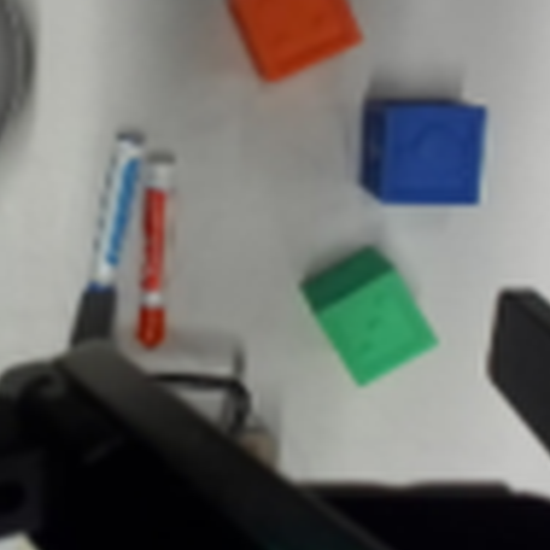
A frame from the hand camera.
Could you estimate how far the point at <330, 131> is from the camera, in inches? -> 17.5
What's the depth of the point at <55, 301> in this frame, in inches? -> 18.0
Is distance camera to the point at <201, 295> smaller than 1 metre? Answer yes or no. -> Yes.
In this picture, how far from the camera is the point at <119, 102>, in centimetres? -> 42.4
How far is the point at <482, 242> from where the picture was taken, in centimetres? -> 47.7
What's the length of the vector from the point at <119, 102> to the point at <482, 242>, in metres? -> 0.247
